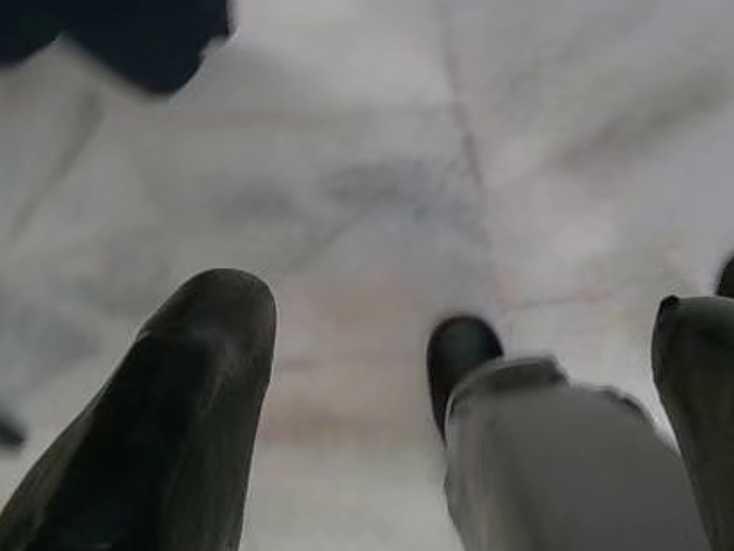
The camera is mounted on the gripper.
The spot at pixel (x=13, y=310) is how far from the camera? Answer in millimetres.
717 mm

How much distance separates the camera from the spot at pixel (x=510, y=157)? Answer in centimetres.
65.8 cm

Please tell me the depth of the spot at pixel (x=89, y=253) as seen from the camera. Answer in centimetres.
70.3 cm

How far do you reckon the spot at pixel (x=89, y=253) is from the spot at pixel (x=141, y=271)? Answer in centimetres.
5.3 cm

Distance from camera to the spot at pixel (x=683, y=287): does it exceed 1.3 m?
no

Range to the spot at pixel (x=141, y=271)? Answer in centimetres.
70.0 cm

